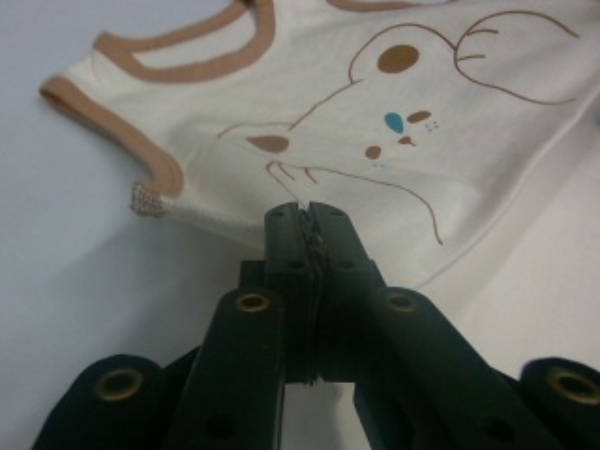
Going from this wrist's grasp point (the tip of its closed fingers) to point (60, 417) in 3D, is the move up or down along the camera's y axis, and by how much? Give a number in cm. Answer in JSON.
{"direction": "down", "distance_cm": 1.8}

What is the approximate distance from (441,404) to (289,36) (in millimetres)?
259

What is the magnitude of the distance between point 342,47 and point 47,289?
211mm

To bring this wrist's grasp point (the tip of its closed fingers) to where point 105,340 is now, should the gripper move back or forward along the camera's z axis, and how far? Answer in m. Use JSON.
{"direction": "forward", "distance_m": 0.040}

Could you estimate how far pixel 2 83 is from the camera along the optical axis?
8.34 inches

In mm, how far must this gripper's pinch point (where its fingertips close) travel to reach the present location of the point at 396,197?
65

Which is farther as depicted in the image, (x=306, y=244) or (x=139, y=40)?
(x=139, y=40)

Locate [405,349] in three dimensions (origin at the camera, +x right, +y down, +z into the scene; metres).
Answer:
(0.016, 0.019, 0.063)

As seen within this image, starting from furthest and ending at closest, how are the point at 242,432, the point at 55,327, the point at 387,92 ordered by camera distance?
1. the point at 387,92
2. the point at 55,327
3. the point at 242,432

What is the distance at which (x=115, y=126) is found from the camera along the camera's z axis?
206 millimetres

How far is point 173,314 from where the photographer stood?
0.17 m

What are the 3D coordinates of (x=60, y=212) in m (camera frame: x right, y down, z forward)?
(-0.110, -0.006, 0.178)

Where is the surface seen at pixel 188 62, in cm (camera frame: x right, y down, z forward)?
(-6.8, -9.9, 24.4)

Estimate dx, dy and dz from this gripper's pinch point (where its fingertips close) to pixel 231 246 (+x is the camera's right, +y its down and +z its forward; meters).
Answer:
(-0.031, 0.002, 0.072)

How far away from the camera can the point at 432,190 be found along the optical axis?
170 mm

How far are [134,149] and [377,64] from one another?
0.485ft

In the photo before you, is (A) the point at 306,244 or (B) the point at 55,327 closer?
(A) the point at 306,244

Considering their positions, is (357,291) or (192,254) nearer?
(357,291)

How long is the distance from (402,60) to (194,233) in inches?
6.17

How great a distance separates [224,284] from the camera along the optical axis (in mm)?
175

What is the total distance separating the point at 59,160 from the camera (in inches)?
7.58

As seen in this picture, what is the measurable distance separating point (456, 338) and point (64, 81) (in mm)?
237

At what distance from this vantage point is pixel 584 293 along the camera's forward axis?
0.21 metres

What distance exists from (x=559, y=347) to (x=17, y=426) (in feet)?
0.73

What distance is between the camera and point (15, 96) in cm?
20.9

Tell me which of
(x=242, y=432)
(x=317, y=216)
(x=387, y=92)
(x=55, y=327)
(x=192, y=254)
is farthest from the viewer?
(x=387, y=92)

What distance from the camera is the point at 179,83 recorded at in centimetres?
23.5
